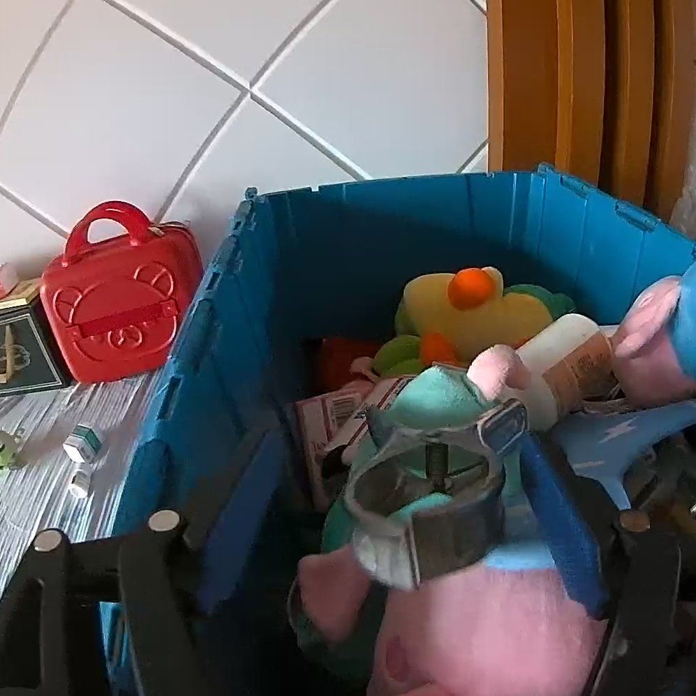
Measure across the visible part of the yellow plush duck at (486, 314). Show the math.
Actual size ≈ 21.8 cm
Opposite edges: (395, 326), (573, 304)
Size in pixels = √((573 - 395)² + (326 - 304)²) = 179 px
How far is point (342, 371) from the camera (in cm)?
54.7
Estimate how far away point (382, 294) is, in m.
0.60
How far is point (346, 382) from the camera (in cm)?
53.1
